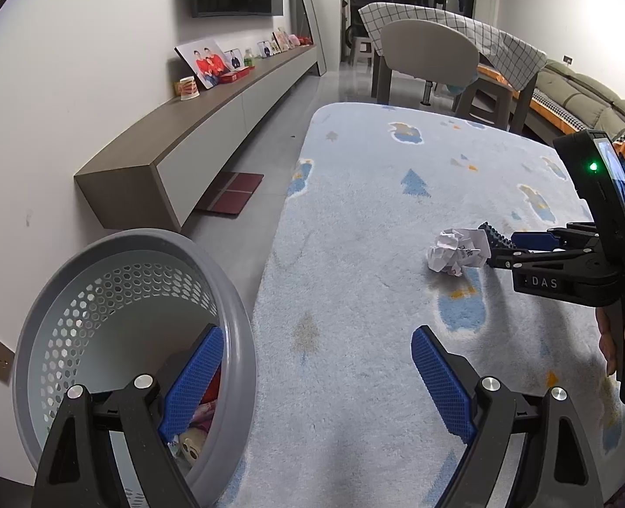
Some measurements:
Operator: What's the z-distance of the grey basket at column 238, row 307 from the camera (m)? A rough figure will do. Format: JSON
Robot: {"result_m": 0.17}
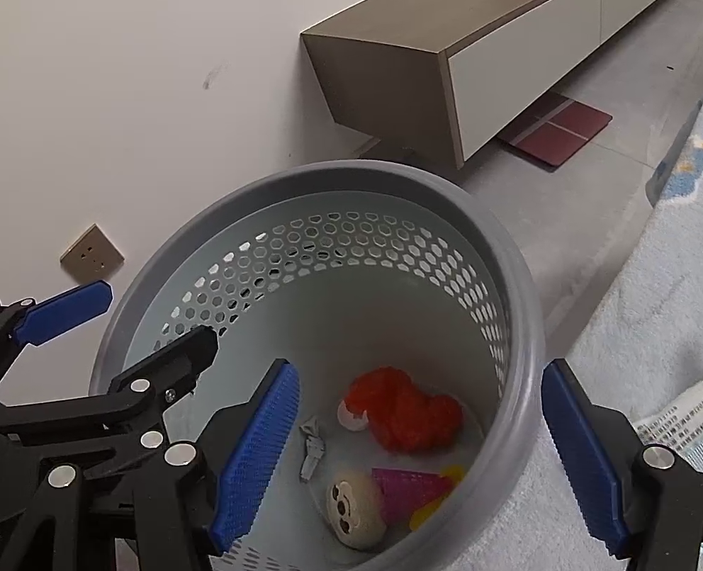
Operator: What's the z-distance of the grey perforated bin at column 510, row 280 from the camera (m)? A rough figure will do. Format: JSON
Robot: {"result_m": 0.18}
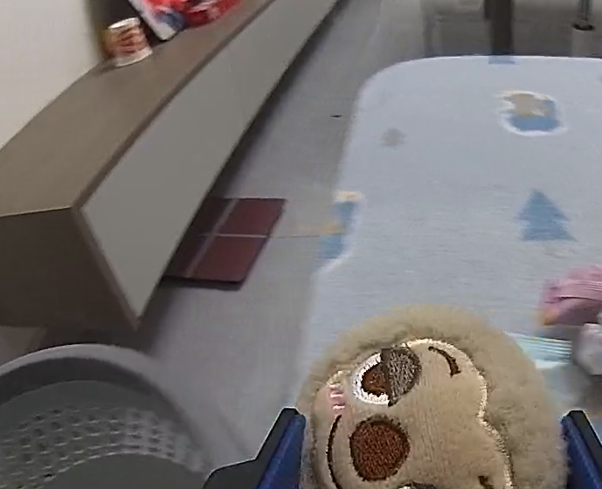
Operator: What's the z-distance of the grey perforated basket at column 23, row 470 from the camera (m)? A rough figure will do. Format: JSON
Robot: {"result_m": 0.31}
